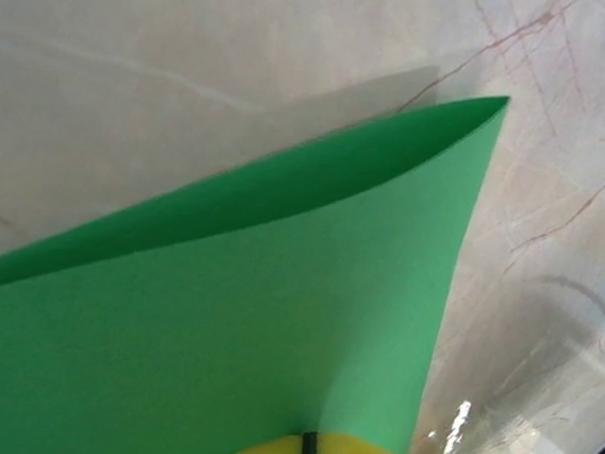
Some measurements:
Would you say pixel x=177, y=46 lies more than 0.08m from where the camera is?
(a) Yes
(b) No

(b)

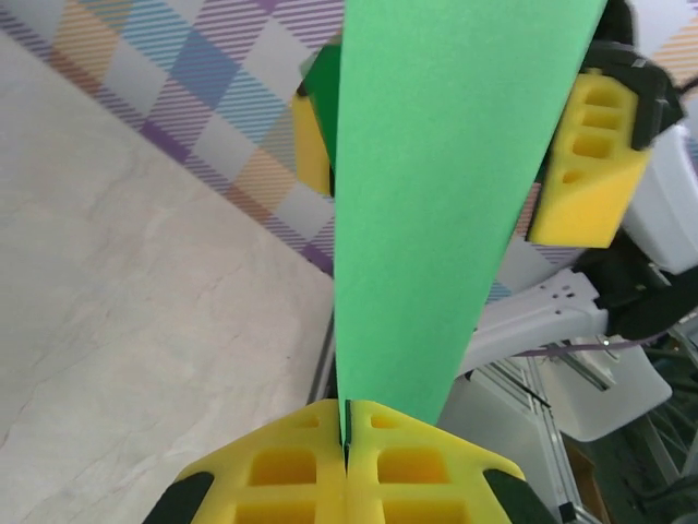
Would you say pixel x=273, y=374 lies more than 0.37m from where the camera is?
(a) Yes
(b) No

(a)

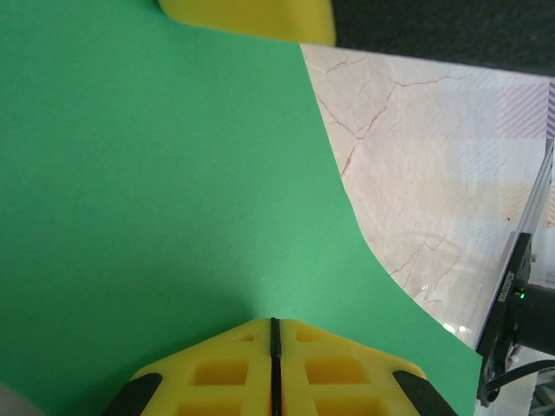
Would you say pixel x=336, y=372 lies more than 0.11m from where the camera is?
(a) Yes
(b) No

(b)

